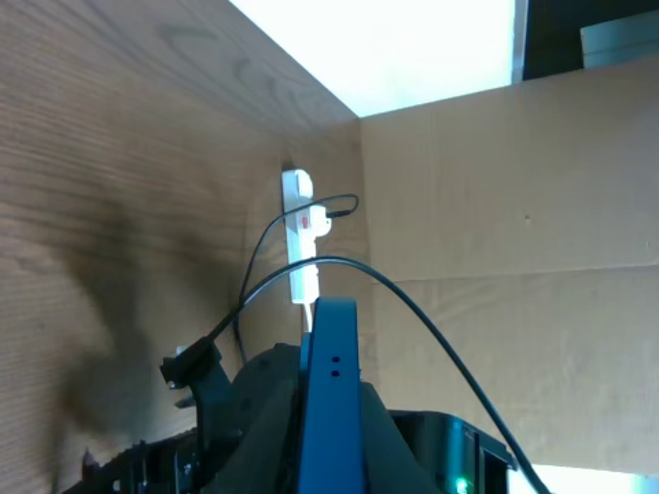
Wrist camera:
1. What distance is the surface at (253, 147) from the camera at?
62 cm.
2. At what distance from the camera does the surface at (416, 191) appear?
102 cm.
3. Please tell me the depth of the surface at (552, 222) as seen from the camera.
91 cm.
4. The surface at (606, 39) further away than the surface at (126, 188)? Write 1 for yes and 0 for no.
1
